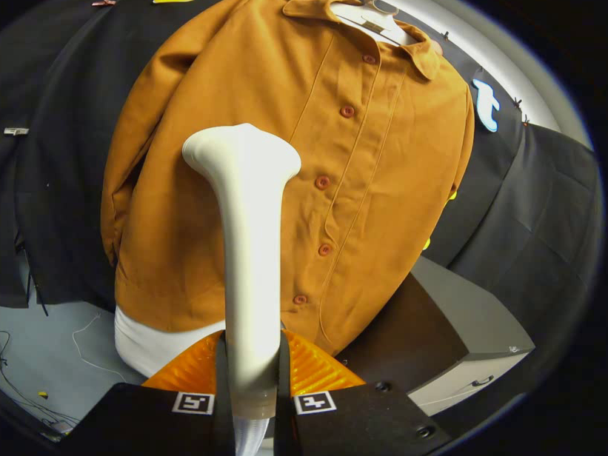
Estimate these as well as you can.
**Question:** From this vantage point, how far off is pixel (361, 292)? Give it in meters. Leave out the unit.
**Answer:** 0.296

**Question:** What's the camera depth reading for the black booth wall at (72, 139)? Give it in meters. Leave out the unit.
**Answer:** 0.449

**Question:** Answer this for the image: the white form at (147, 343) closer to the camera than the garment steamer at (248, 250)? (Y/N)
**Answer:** N

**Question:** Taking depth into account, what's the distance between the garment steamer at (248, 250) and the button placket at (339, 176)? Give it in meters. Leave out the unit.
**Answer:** 0.171

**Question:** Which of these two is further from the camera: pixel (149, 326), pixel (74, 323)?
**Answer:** pixel (74, 323)

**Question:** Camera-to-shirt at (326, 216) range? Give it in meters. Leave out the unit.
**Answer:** 0.269

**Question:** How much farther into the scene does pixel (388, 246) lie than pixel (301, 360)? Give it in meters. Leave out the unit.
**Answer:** 0.189

